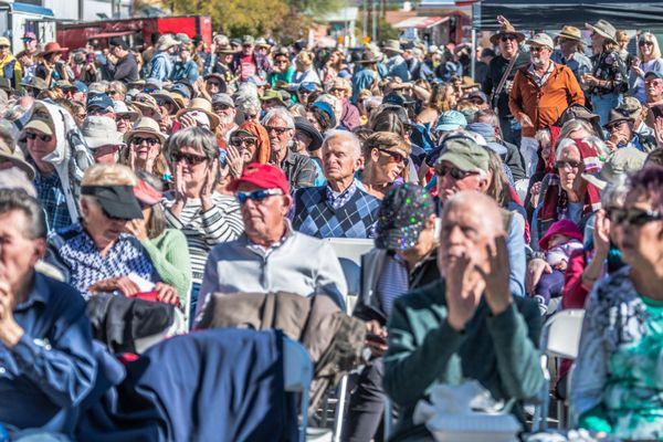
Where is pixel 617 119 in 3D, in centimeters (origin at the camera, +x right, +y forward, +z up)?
(265, 1787, 94)

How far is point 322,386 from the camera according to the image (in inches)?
302

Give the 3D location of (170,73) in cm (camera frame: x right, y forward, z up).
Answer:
(-300, 3594, 276)

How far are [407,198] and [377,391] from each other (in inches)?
44.9

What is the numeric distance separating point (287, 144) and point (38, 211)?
9241 millimetres

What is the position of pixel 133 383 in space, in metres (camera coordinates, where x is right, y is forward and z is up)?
(-0.73, 7.05, -0.60)

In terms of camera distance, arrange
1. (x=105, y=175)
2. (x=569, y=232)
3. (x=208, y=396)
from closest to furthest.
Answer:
(x=208, y=396) < (x=105, y=175) < (x=569, y=232)

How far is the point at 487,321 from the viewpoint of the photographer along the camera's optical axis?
19.6 feet

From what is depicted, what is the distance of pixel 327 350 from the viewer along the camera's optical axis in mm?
7641

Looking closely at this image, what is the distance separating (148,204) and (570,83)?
1286 centimetres

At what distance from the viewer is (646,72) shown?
78.0 ft

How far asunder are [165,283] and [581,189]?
397 cm

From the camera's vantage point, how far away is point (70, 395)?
656 centimetres

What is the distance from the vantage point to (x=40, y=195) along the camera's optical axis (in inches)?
460

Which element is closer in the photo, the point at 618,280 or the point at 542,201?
the point at 618,280

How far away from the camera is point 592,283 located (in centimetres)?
812

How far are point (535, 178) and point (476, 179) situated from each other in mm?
5155

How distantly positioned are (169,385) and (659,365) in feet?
5.98

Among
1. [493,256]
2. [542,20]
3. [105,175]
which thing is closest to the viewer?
[493,256]

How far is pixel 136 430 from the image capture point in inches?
272

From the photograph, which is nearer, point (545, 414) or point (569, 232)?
point (545, 414)

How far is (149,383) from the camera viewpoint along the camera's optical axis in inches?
275

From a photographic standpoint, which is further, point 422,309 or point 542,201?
point 542,201
